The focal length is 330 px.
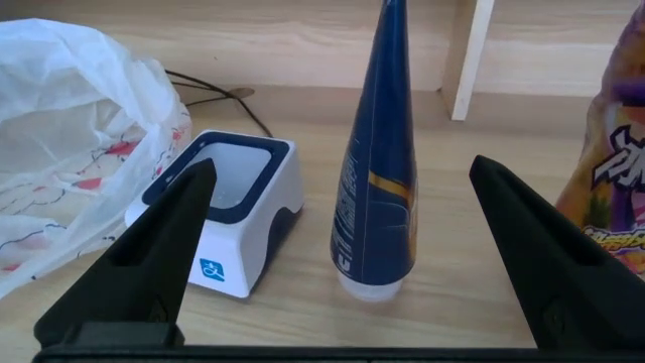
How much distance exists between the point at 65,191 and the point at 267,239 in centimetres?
25.6

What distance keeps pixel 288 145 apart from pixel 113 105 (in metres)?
0.327

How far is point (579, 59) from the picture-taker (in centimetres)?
43.9

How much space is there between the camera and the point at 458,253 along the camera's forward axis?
26.4 cm

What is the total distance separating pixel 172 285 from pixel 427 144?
364mm

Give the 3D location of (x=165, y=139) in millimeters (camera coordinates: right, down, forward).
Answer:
(-160, -44, 338)

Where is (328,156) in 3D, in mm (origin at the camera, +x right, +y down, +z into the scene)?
(8, -29, 385)

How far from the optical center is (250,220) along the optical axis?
0.712 ft

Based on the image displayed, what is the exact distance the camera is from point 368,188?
6.09 inches

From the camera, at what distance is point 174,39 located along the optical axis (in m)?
0.550

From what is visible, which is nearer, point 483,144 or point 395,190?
point 395,190

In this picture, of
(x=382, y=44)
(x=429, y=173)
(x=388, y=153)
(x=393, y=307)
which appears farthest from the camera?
(x=429, y=173)

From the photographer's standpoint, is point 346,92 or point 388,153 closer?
point 388,153

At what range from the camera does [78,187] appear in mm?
352

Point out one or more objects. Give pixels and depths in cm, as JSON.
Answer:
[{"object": "upright dark blue plastic tube", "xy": [378, 151], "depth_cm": 14.1}, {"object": "pale wooden counter", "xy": [474, 292], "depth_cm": 23.5}, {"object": "white cube scanner", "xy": [227, 206], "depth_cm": 22.7}]

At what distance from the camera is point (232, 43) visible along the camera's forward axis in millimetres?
539

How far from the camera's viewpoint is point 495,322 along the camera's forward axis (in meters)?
0.217

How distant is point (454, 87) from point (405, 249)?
32.4cm
